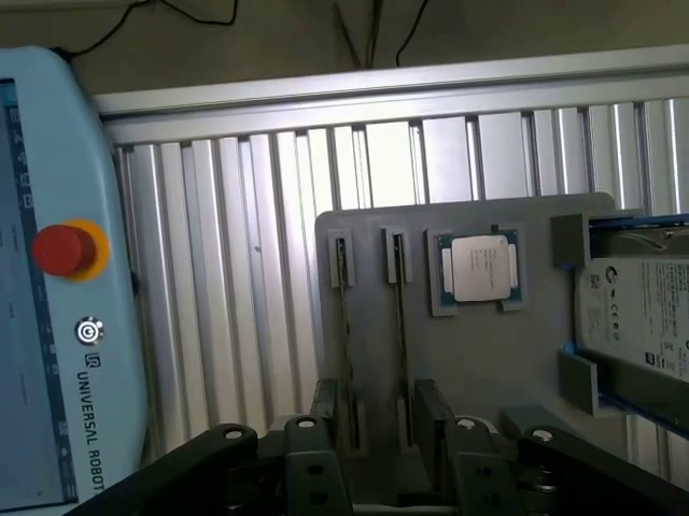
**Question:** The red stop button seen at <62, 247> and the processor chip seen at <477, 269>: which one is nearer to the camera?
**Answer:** The red stop button

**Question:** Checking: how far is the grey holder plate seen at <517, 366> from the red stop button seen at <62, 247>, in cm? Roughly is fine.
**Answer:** Roughly 29 cm

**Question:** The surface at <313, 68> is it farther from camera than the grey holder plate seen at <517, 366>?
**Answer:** Yes

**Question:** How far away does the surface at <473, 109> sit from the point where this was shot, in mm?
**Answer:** Roughly 295 mm

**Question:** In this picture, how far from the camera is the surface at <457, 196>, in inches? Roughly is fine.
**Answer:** Roughly 12 in

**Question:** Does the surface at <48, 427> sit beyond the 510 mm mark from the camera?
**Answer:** No

